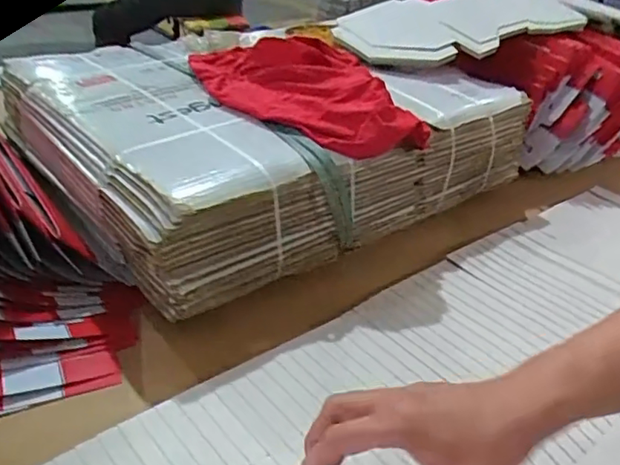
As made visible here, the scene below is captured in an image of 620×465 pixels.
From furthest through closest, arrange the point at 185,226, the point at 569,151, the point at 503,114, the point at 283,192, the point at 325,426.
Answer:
the point at 569,151
the point at 503,114
the point at 283,192
the point at 185,226
the point at 325,426

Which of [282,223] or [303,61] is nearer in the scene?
[282,223]

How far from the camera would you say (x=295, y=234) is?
58.2cm

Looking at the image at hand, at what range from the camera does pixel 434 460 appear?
1.083ft

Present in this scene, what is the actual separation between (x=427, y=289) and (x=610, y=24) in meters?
0.698

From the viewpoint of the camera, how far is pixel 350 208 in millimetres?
622

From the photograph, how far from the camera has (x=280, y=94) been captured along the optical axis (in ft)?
2.146

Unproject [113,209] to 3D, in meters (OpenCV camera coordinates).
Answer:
(-0.177, -0.021, 0.540)

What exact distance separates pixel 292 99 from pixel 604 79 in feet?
1.643

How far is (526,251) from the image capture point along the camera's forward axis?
0.701m

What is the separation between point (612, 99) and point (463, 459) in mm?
721

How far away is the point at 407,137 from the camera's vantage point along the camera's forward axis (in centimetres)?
61.0

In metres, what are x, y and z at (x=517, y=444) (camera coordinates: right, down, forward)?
(0.117, 0.119, 0.328)

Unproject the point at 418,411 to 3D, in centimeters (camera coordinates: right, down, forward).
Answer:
(6.3, 10.4, 34.1)

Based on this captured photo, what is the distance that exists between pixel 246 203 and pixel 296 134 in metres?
0.109

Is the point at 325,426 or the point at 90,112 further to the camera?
the point at 90,112

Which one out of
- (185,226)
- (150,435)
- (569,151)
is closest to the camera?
(150,435)

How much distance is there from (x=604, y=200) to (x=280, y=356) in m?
0.573

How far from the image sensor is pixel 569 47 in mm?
847

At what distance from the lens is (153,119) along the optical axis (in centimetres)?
63.3

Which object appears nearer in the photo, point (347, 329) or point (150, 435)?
point (150, 435)

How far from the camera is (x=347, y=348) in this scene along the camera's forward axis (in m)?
0.537

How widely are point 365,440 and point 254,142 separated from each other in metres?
0.333
